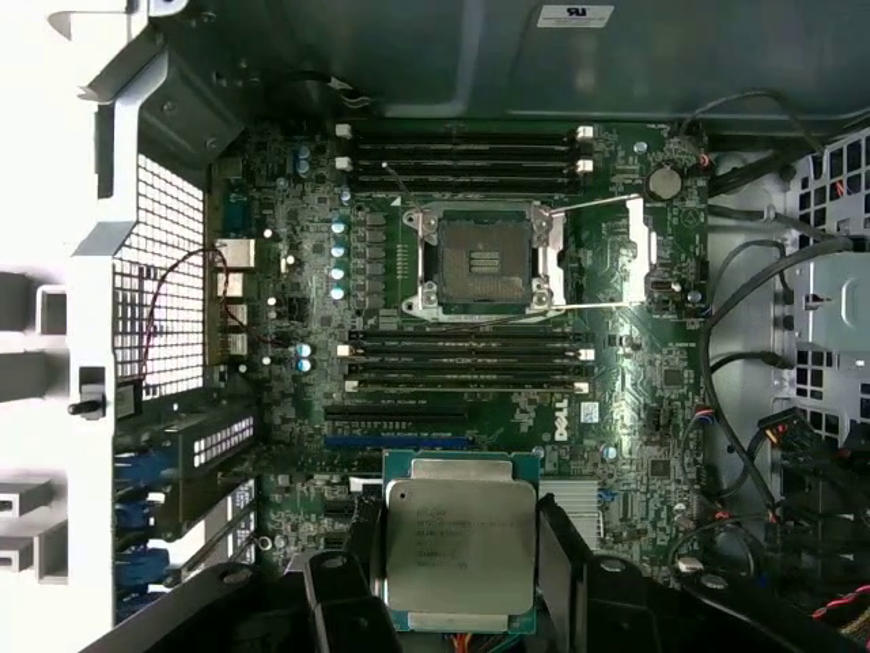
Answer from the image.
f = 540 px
the cpu socket at pixel (487, 255) ↔ the motherboard at pixel (457, 286) distance = 0.027 meters.
grip width for the cpu socket at pixel (487, 255) = 0.086 meters.
